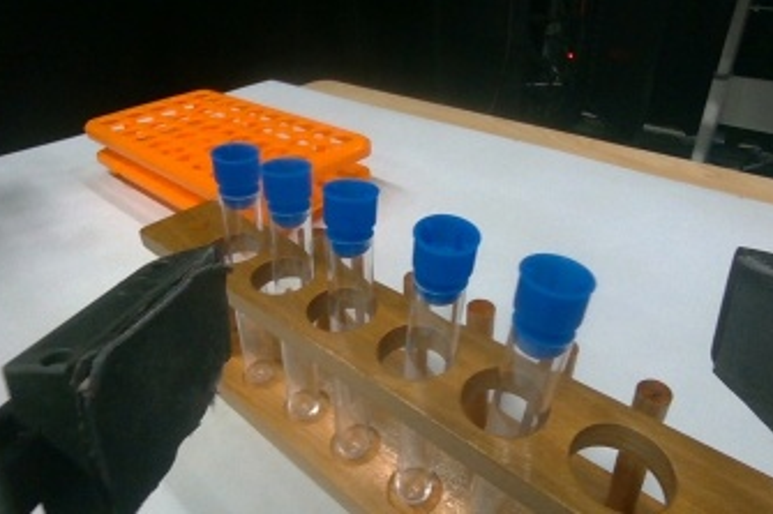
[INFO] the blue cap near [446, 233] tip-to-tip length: 2.2 centimetres
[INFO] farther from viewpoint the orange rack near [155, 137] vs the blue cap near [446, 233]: The orange rack
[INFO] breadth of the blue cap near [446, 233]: 1.4 centimetres
